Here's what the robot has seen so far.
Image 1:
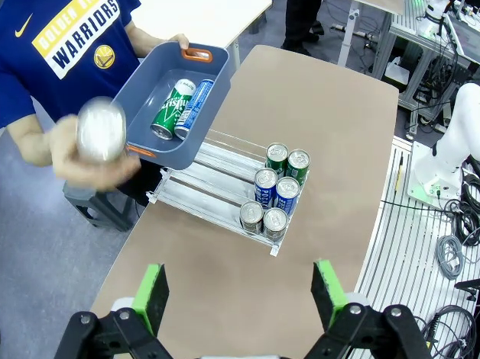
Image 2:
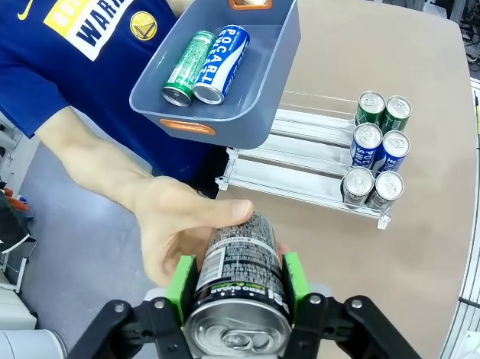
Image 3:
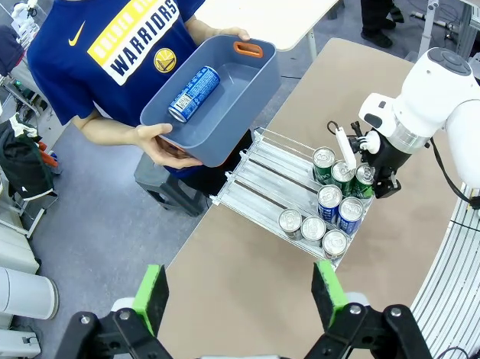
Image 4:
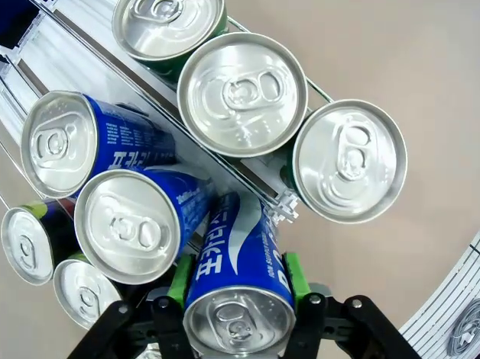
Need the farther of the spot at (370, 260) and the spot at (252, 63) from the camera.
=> The spot at (370, 260)
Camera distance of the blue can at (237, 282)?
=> Approximately 3.9 inches
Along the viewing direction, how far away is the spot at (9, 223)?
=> Approximately 5.2 inches
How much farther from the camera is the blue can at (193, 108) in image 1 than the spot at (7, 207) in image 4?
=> 10.4 inches
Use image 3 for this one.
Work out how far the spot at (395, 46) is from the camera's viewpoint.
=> Approximately 74.2 inches
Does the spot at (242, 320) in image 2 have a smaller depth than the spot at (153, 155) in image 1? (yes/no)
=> Yes
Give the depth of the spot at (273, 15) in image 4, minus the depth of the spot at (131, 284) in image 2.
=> -53.1 inches
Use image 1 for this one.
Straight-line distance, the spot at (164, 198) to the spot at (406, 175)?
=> Approximately 32.6 inches
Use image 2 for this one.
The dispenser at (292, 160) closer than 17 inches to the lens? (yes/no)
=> No
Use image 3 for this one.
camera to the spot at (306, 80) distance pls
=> Approximately 33.5 inches
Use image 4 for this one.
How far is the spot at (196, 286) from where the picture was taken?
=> Approximately 4.2 inches
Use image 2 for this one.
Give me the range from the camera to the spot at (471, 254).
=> Approximately 20.7 inches
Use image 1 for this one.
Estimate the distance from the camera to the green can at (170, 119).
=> Approximately 20.4 inches
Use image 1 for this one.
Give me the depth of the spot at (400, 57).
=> Approximately 71.3 inches
